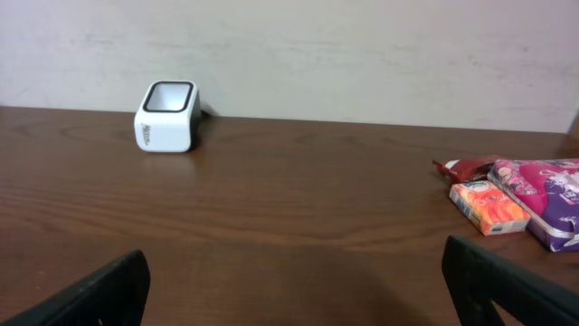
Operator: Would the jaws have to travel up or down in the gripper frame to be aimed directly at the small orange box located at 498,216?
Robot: Down.
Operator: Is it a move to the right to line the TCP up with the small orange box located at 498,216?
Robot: Yes.
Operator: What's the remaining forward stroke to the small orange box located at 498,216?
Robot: 21.1 cm.
